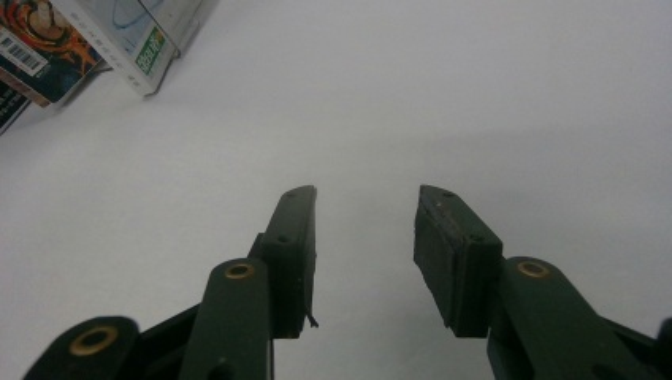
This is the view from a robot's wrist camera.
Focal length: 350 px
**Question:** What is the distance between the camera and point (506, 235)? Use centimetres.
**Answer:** Looks like 13.4 cm.

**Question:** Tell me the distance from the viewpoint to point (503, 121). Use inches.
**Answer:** The camera is 6.4 in from point (503, 121).

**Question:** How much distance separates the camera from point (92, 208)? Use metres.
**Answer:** The depth is 0.229 m.

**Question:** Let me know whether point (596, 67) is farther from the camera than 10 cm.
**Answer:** Yes.

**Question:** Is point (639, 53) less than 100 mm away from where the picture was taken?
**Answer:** No.

